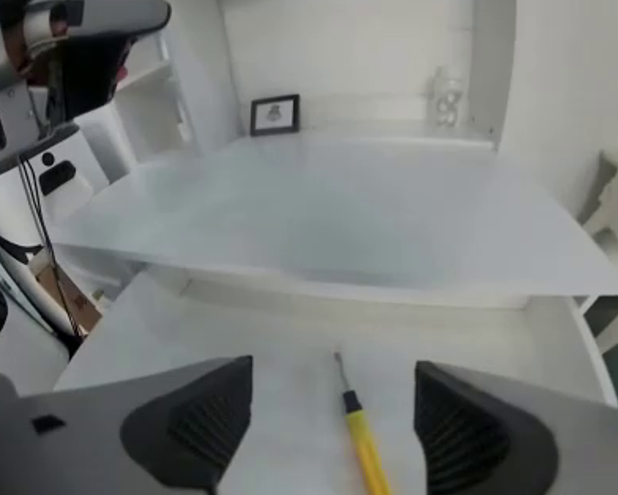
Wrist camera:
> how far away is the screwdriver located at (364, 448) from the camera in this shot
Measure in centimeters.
Approx. 17.4 cm.
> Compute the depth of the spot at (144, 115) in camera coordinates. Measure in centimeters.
Approx. 62.0 cm.
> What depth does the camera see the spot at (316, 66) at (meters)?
Approx. 0.559 m.
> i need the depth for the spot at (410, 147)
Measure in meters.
Approx. 0.430 m.
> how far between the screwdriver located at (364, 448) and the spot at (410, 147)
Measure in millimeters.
Approx. 488 mm.
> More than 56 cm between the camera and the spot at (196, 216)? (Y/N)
N.
